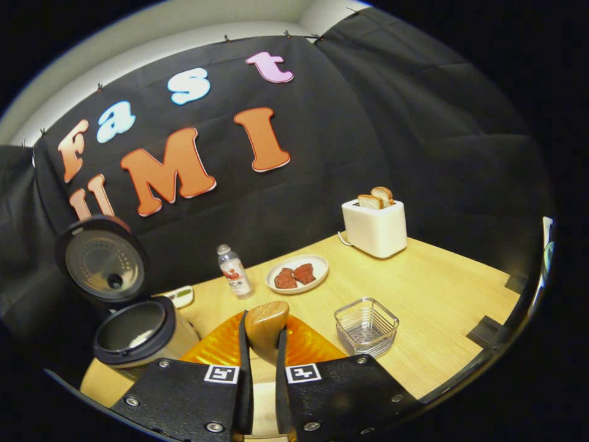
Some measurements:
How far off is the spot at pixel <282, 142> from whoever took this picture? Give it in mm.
755

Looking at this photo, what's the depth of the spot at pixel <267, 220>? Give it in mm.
798

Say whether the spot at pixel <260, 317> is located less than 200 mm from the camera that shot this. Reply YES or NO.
YES

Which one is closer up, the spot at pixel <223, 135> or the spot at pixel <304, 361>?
spot at pixel <304, 361>

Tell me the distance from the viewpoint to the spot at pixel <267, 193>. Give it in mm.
777

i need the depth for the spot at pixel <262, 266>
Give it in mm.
766

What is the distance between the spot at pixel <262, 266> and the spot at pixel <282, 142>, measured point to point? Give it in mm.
585

